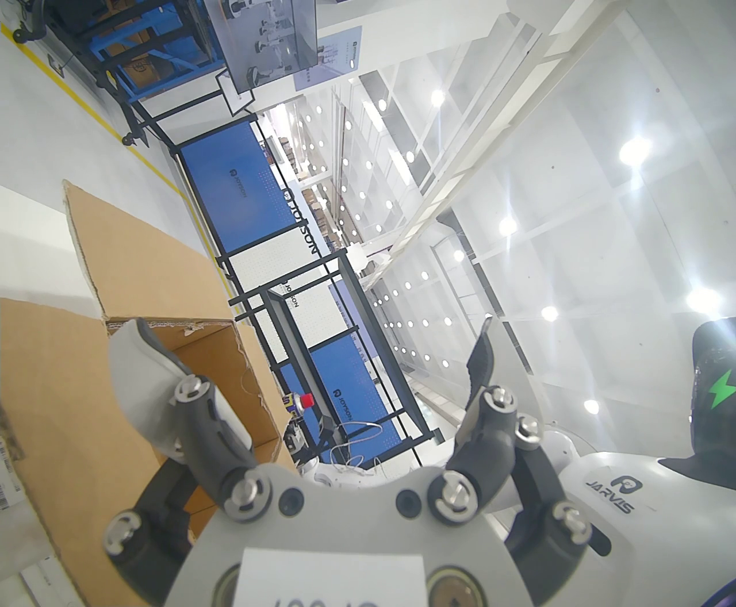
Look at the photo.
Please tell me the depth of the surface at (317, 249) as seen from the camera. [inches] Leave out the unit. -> 130.8
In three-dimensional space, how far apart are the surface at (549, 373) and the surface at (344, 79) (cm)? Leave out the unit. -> 593.0
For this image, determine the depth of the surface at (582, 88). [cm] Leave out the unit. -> 315.8
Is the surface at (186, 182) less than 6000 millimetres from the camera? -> Yes
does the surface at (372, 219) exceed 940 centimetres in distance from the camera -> No
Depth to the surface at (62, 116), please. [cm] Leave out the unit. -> 143.1
